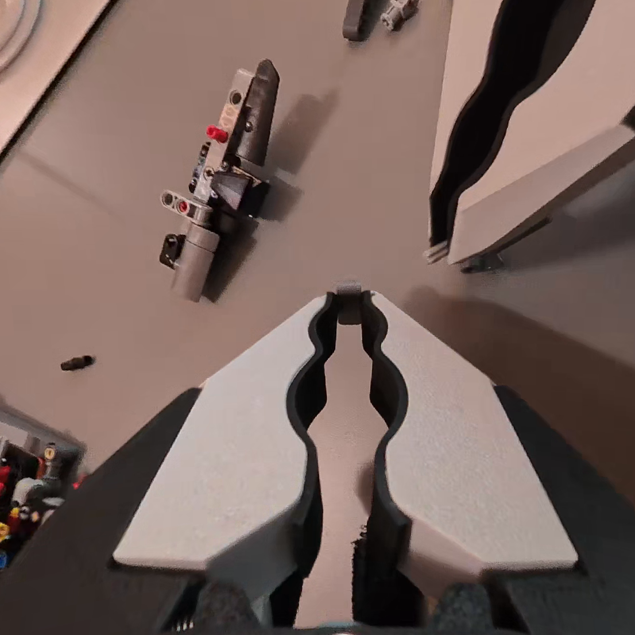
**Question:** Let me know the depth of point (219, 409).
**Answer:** About 9.0cm from the camera.

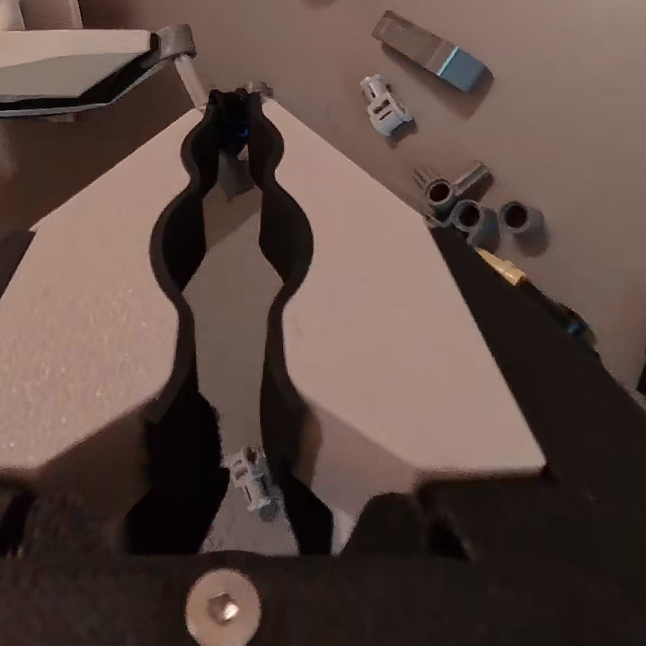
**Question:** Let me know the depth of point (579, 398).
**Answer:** About 7.9cm from the camera.

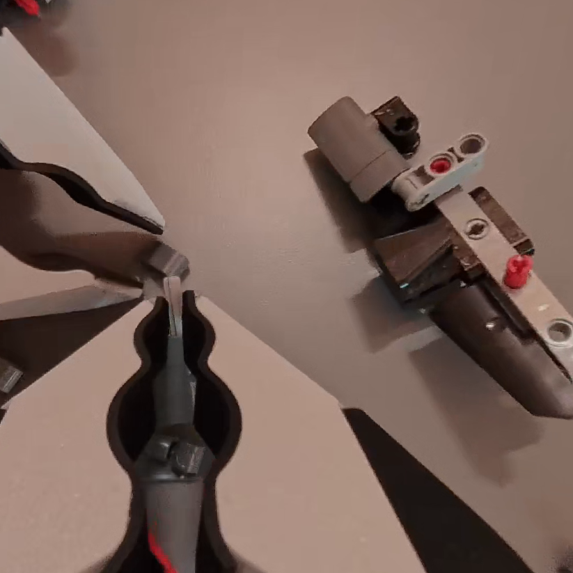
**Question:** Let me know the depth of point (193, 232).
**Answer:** About 17.4cm from the camera.

